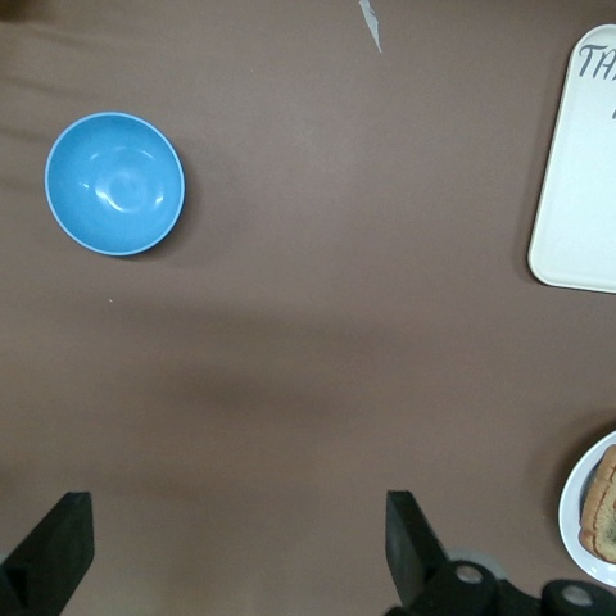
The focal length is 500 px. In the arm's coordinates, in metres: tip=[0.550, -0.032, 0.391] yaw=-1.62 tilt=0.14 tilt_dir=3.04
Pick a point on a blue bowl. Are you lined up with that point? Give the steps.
Blue bowl: pixel (116, 180)
Spot straight below the gripper: (265, 290)
Gap right in the picture: about -0.151 m
Gap up in the picture: about 0.121 m
Picture right, in the arm's axes = (cos(yaw), sin(yaw)) = (cos(-1.62), sin(-1.62)) = (-0.049, -0.999)
Picture up, in the arm's axes = (-sin(yaw), cos(yaw)) = (0.999, -0.049)
Move = gap right * picture right + gap up * picture up = -0.151 * (-0.049, -0.999) + 0.121 * (0.999, -0.049) = (0.128, 0.145) m
Target = tip + move = (0.550, -0.032) + (0.128, 0.145) = (0.678, 0.113) m
Length of the move = sqrt(0.128^2 + 0.145^2) = 0.193 m
Lined up (within 0.02 m)? 0.193 >= 0.02, so no
